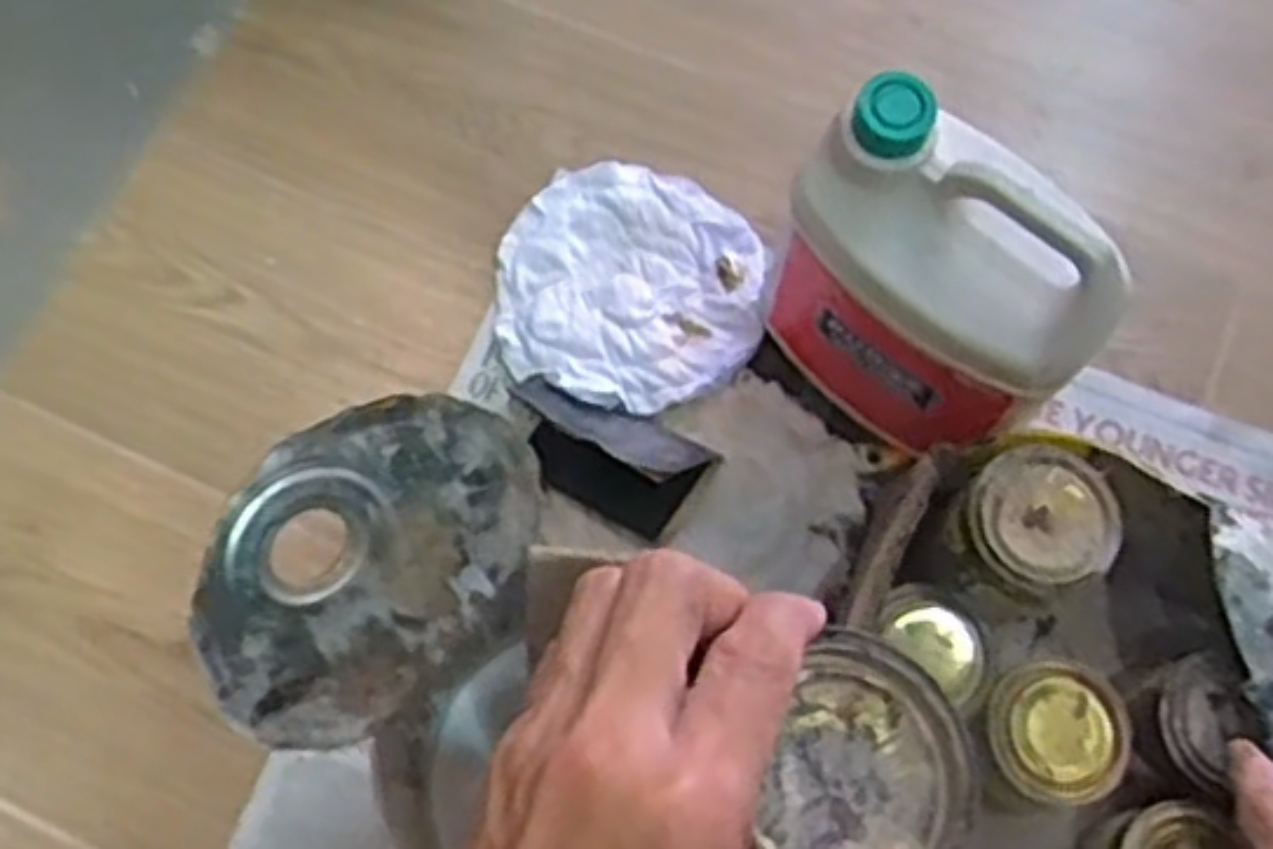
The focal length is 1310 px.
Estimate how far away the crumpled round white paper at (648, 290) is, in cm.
85.5
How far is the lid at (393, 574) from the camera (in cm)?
53.6
